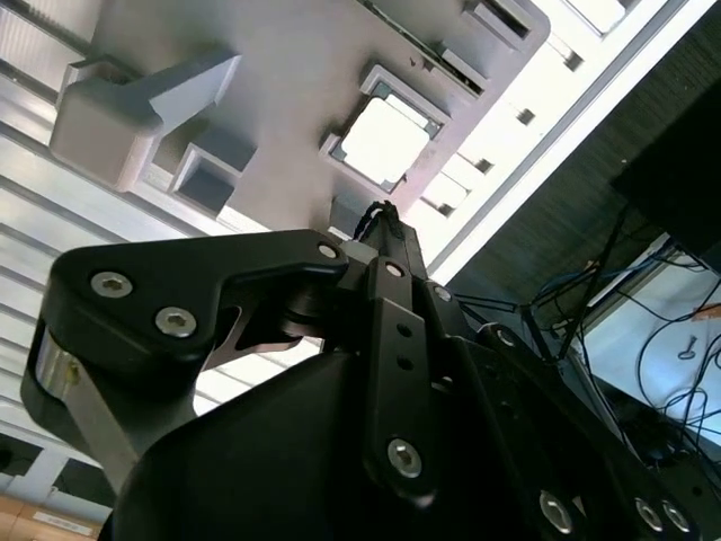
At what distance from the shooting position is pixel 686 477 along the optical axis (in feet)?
5.230

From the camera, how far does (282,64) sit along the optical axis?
0.854 ft

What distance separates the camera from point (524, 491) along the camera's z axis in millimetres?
68

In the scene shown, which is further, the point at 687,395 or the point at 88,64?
the point at 687,395

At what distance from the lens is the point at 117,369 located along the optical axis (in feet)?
0.234

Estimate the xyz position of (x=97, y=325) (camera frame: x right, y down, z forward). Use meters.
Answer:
(-0.041, 0.009, 0.069)

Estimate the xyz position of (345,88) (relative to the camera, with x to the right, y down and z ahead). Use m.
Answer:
(-0.008, -0.107, 0.267)

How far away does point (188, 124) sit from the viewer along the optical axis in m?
0.281

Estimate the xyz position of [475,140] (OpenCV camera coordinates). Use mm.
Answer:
(76, -82, 288)

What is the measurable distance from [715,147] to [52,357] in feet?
4.335

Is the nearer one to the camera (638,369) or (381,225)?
(381,225)

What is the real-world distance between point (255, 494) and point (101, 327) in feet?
0.116

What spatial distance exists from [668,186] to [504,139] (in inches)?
40.34

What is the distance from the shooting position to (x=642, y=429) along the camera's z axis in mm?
1650

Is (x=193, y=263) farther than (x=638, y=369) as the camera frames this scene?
No

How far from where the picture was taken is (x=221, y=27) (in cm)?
25.0

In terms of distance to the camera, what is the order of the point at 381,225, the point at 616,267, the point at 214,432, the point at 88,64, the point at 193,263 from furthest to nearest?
the point at 616,267, the point at 88,64, the point at 381,225, the point at 193,263, the point at 214,432

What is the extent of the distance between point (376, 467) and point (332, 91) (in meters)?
0.246

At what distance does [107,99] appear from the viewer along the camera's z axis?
0.466ft

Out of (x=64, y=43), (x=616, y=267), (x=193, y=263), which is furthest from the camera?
(x=616, y=267)

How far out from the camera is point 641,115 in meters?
1.079

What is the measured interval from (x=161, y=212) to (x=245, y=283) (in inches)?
10.21

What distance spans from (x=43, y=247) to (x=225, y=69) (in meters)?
0.209
